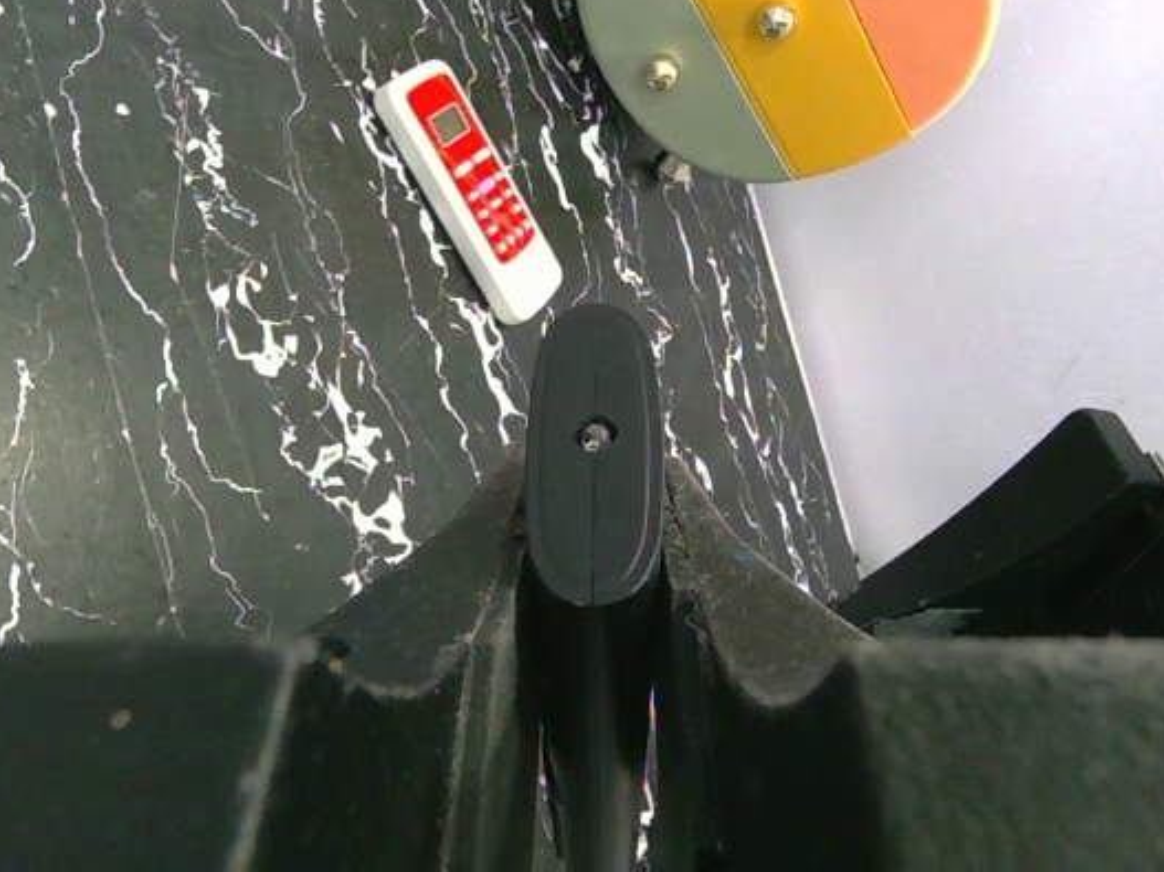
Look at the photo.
1. Let me know the length of the remote. (Unit: centimetres) Round it.
13 cm
2. What's the camera's distance to the remote? (Unit: centimetres) Round it.
46 cm
